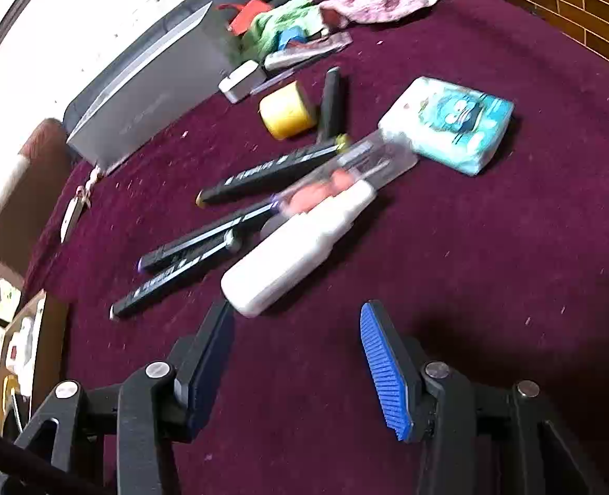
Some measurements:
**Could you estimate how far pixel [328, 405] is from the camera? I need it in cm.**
14.4

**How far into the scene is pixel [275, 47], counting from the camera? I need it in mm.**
379

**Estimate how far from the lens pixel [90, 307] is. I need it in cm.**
29.2

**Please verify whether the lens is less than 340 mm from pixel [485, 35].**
Yes.

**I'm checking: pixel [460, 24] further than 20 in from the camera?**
No.

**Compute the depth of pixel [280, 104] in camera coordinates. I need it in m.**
0.233

